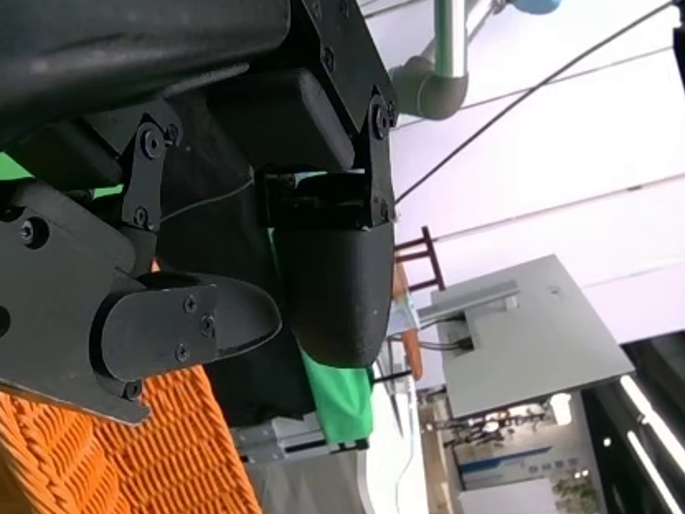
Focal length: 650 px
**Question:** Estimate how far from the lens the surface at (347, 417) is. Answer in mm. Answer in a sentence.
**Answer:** Seen from the camera, the surface at (347, 417) lies at a depth of 982mm.

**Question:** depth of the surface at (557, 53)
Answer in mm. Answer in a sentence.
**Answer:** From where the picture was taken, the surface at (557, 53) is about 1826mm away.

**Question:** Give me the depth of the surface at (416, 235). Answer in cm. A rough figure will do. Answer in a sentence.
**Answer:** The estimated depth of the surface at (416, 235) from the camera is 195cm.

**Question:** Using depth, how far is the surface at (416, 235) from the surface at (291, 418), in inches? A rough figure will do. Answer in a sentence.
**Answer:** The straight-line distance between the surface at (416, 235) and the surface at (291, 418) is 41in.

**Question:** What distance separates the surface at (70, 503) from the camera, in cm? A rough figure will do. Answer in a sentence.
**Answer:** The surface at (70, 503) appears at a camera distance of 28cm.

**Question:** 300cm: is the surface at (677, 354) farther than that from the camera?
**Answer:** yes

